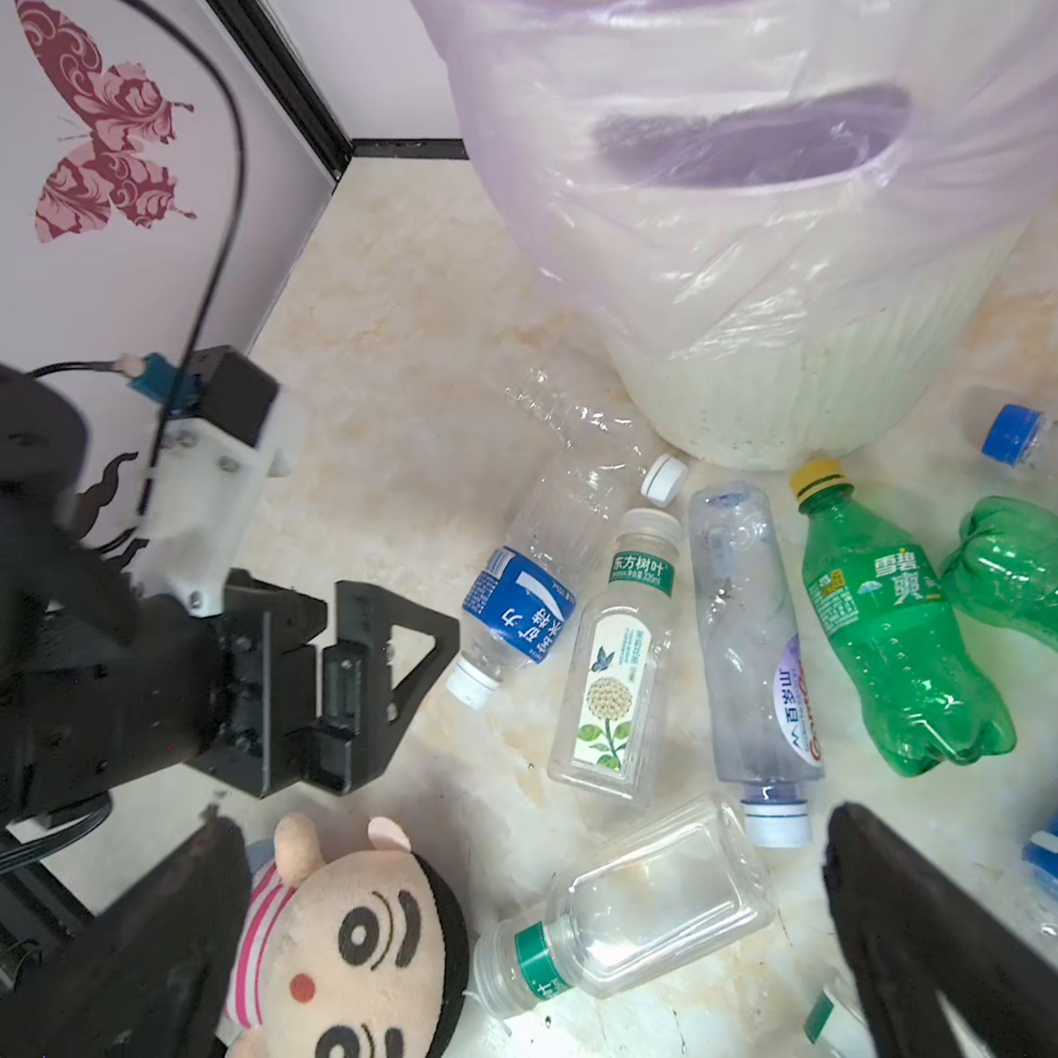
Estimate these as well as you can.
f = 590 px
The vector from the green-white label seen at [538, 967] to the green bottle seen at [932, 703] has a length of 23 centimeters.
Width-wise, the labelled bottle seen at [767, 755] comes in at 5 centimeters.
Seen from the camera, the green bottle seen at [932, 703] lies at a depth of 28 centimeters.
